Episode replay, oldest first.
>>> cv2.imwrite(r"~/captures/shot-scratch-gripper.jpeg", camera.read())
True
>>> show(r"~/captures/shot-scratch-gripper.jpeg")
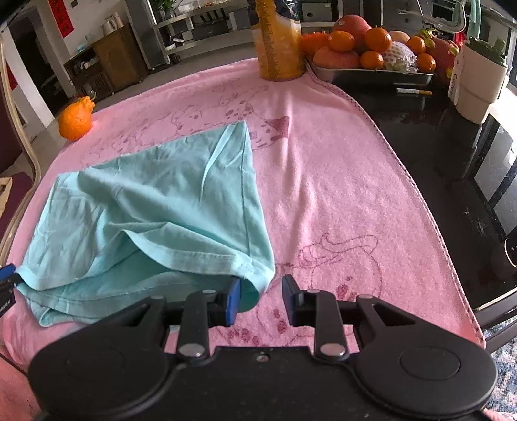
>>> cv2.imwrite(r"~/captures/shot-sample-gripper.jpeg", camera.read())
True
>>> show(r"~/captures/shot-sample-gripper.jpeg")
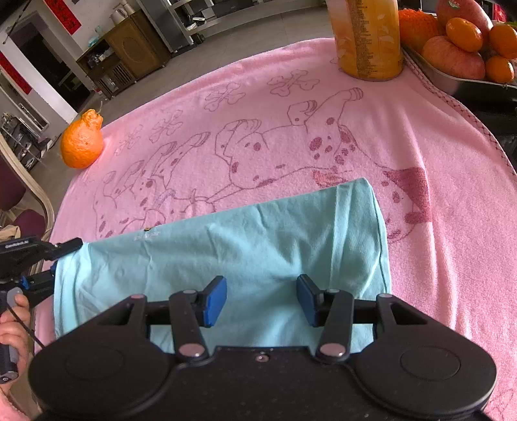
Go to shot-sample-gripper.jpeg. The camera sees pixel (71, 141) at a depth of 317 millimeters.
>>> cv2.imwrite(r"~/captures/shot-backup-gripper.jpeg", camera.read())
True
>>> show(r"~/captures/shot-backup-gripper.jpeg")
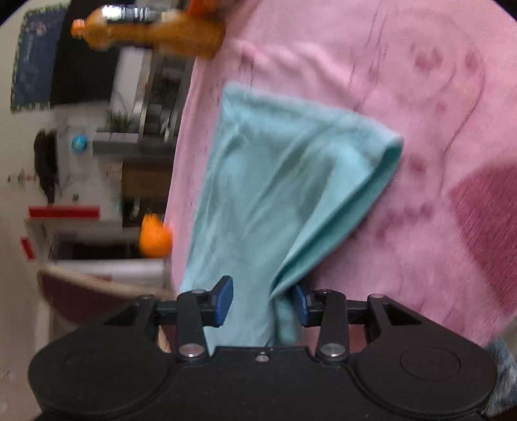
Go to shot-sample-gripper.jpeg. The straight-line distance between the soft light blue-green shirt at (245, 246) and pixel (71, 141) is 404 millimeters.
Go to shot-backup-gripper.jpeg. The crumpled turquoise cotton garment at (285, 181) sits 170 millimeters from the camera.
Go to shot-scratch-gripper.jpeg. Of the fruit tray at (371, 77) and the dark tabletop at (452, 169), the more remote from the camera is the fruit tray.
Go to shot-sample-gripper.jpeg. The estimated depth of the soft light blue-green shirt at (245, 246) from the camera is 173 millimeters.
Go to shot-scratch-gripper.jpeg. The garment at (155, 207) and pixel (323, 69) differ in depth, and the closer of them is the garment at (155, 207).
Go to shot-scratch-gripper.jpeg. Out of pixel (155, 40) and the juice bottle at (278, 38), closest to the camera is the juice bottle at (278, 38).
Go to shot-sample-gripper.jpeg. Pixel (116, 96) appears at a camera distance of 1810 millimeters.
